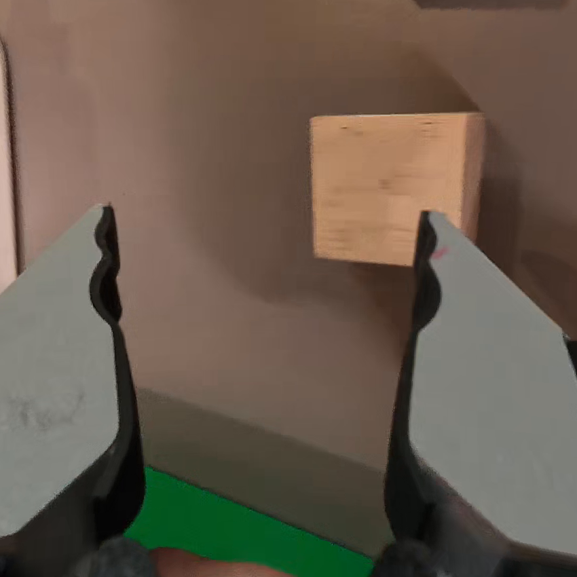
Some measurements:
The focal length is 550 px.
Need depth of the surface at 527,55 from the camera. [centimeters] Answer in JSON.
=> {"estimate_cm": 19.8}
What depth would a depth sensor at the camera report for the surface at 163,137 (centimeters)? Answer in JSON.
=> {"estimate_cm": 27.2}
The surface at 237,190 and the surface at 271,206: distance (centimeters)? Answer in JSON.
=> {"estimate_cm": 1.9}
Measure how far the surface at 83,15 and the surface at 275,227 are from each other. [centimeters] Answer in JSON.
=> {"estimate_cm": 14.9}
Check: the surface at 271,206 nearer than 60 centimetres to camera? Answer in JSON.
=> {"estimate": true}
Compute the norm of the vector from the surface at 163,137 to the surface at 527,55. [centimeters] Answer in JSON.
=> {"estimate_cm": 16.8}
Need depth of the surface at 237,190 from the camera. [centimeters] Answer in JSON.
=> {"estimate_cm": 26.3}
